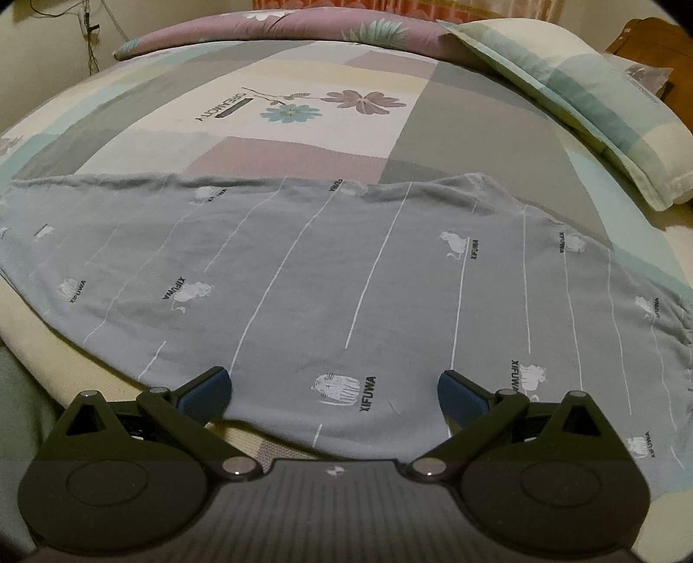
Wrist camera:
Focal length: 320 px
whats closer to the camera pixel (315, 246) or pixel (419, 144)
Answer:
pixel (315, 246)
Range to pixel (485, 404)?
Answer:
3.6 inches
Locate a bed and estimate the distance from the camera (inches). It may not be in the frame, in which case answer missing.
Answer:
(468, 138), 12.7 inches
